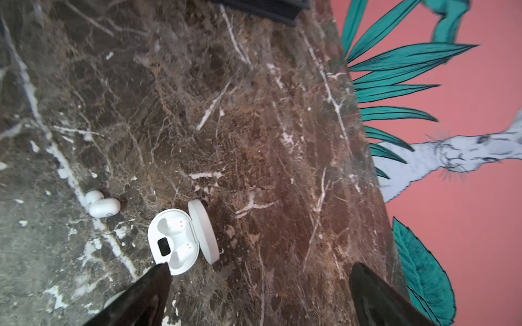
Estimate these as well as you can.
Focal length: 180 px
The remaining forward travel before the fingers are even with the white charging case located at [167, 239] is 6.8cm.
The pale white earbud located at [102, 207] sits 15.9cm from the camera.
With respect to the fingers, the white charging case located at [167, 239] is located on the left.
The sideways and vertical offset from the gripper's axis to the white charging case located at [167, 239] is 8.6cm left and 4.9cm down.
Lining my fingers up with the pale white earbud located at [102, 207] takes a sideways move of 13.4cm left.
